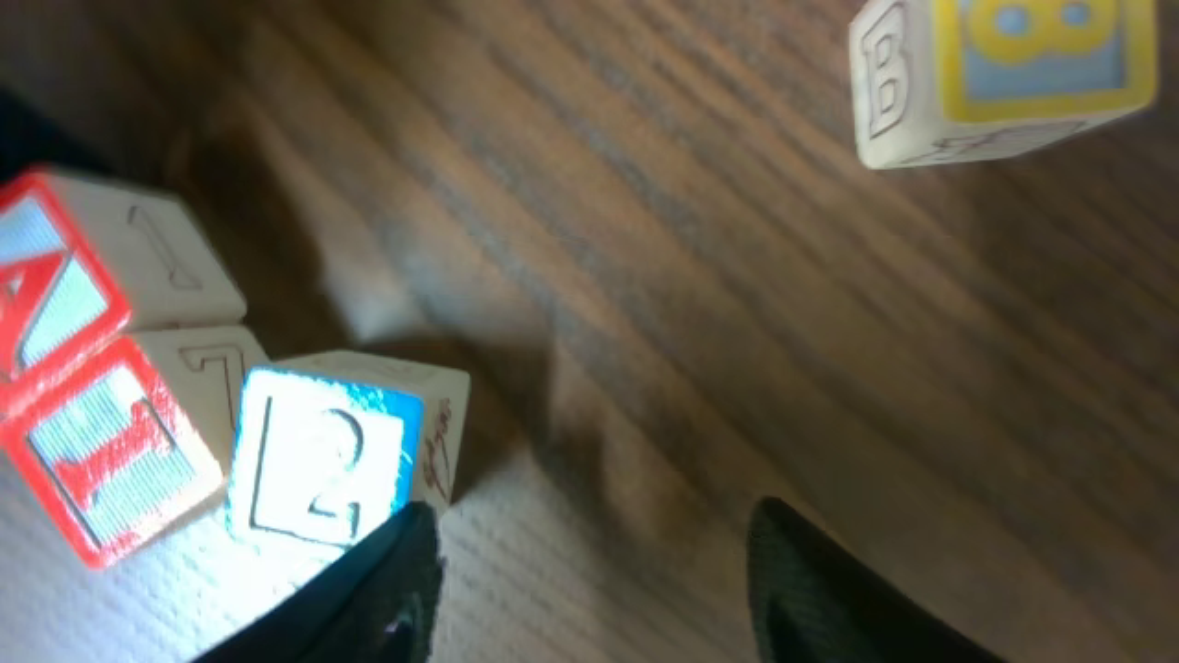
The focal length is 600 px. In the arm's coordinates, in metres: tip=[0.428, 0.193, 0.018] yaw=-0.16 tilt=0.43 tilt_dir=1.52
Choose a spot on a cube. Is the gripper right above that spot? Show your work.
Cube: at (116, 442)
Where the gripper would land: (590, 499)
Gap right in the picture ≈ -0.077 m
Gap up in the picture ≈ 0.016 m
Picture right, in the arm's axes = (cos(yaw), sin(yaw)) = (cos(-0.16), sin(-0.16)) = (0.987, -0.159)
Picture up, in the arm's axes = (-sin(yaw), cos(yaw)) = (0.159, 0.987)
Move = gap right × picture right + gap up × picture up = -0.077 × (0.987, -0.159) + 0.016 × (0.159, 0.987) = (-0.073, 0.028) m
Goal = tip + move = (0.428, 0.193) + (-0.073, 0.028) = (0.355, 0.221) m
Distance to move = √((-0.073)² + 0.028²) = 0.078 m
Lined up (within 0.02 m)? 0.078 ≥ 0.02, so no
